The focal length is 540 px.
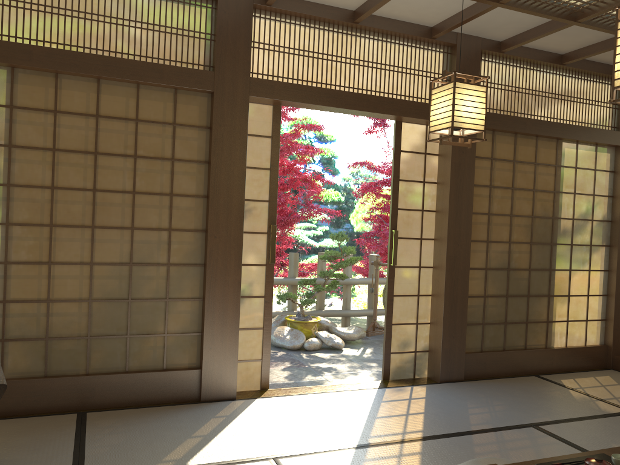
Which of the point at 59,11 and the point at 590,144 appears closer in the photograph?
the point at 59,11

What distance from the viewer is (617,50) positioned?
1948 millimetres

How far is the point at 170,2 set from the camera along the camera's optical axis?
377cm

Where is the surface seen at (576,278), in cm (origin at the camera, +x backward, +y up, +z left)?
(-528, -45, -262)

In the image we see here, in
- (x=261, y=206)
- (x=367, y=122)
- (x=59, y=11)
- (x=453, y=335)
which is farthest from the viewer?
(x=367, y=122)

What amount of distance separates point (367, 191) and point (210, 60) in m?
6.34

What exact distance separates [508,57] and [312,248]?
6.63m

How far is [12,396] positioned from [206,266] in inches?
58.0

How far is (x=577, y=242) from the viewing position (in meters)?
5.27

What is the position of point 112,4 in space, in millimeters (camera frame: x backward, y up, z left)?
(-3630, 1541, 1336)

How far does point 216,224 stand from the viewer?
3.85 meters

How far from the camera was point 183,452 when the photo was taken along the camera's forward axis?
301 centimetres

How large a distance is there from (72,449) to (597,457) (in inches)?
103

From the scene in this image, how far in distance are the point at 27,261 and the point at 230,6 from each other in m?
2.23

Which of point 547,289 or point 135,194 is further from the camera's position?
point 547,289

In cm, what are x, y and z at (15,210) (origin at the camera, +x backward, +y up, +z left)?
(-346, 14, 190)

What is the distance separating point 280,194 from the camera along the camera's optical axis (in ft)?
24.1

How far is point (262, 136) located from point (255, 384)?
6.35 ft

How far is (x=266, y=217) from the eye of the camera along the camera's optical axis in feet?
13.8

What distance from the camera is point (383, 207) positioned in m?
9.09

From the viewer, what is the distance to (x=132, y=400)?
3.72 metres

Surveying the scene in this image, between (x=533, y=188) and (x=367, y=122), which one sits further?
(x=367, y=122)

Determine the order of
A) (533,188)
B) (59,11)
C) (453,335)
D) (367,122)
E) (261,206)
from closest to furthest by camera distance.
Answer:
(59,11), (261,206), (453,335), (533,188), (367,122)
